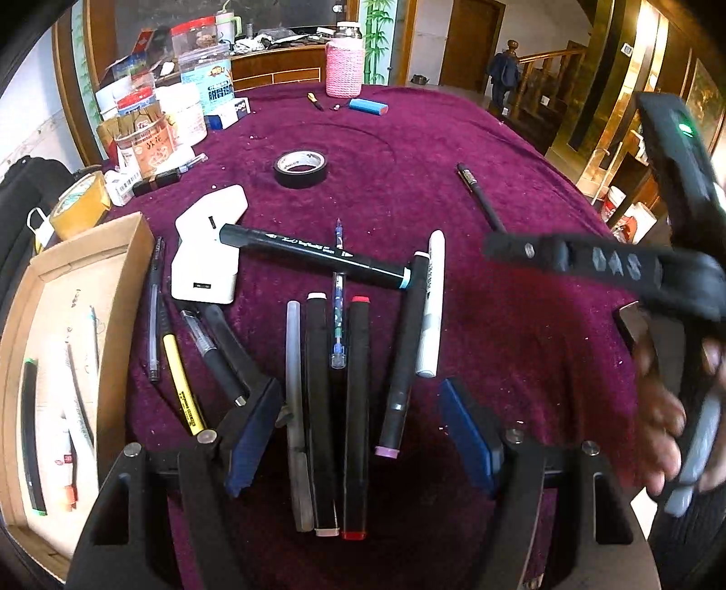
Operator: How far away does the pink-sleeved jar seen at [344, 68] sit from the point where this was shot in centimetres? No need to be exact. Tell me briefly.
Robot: 42 cm.
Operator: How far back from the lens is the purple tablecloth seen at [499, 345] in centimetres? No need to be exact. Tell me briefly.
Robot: That's 18 cm.
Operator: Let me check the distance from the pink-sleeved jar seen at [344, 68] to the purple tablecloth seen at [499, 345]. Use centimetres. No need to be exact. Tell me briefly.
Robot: Roughly 59 cm.
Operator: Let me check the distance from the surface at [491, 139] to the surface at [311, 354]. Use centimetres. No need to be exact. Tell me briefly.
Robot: Roughly 51 cm in a straight line.
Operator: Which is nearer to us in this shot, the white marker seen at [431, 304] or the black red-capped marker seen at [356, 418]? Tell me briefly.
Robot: The black red-capped marker is in front.
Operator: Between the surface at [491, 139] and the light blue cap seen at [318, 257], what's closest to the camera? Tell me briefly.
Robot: The light blue cap seen at [318, 257] is closer.
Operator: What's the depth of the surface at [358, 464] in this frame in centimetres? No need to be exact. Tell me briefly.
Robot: That's 13 cm.
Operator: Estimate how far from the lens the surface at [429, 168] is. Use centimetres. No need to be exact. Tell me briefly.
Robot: It's roughly 32 cm from the lens.
